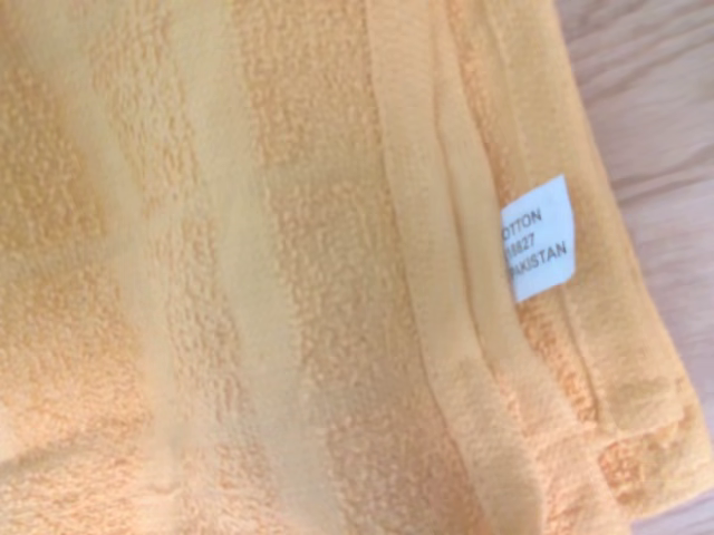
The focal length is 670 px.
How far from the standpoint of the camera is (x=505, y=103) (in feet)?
0.539

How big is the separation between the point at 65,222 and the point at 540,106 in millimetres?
122

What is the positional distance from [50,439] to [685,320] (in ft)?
0.550

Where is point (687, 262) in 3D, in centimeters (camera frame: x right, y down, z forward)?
(8.3, -0.2, 17.5)

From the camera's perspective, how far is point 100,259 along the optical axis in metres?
0.171

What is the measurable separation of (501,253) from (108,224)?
0.324 feet

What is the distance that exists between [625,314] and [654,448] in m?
0.037

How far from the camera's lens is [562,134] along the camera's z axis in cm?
16.2

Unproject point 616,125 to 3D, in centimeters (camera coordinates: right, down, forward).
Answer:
(6.5, -3.8, 17.6)

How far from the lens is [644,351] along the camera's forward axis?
0.551 ft

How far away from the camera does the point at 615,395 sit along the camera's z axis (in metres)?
0.171

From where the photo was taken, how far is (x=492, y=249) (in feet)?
0.537

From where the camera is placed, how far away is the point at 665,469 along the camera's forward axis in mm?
174

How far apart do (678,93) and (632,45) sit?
1.7 cm

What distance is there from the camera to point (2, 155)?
0.549 feet

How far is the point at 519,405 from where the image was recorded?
0.556 ft

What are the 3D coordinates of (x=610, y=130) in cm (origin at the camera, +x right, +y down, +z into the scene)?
(6.4, -3.7, 17.6)
